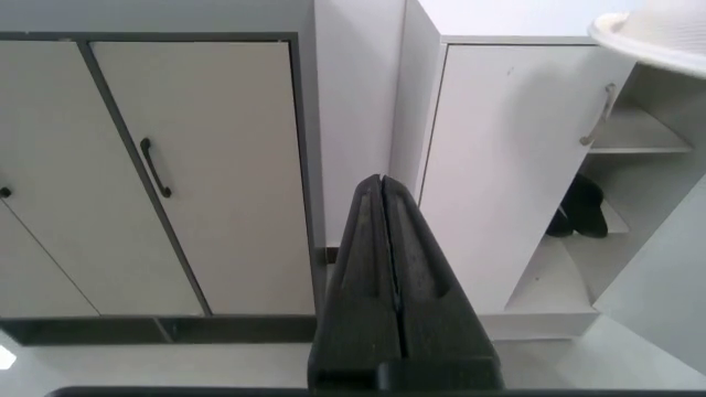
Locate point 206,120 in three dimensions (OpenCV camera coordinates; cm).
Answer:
(-20.6, -11.9, 50.6)

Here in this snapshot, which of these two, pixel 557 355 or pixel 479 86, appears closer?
pixel 479 86

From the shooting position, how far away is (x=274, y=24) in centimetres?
45.4

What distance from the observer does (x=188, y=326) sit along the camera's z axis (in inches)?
36.38

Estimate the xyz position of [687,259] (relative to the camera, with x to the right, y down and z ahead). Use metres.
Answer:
(0.641, 0.105, 0.677)

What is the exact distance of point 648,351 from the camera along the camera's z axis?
0.954 metres

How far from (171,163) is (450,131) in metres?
0.428

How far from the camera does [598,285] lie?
856 mm

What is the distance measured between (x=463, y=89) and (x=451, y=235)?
11.47 inches

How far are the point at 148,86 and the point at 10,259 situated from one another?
52.3 cm

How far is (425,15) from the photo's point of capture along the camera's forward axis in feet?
1.660

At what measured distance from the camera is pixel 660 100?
701 millimetres

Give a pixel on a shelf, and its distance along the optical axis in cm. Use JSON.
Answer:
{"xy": [634, 138], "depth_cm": 65.3}

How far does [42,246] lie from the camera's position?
670 millimetres

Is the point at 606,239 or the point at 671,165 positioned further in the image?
the point at 606,239

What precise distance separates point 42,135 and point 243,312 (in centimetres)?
51.8

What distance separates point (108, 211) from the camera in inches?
24.21

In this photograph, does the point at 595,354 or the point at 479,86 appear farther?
the point at 595,354
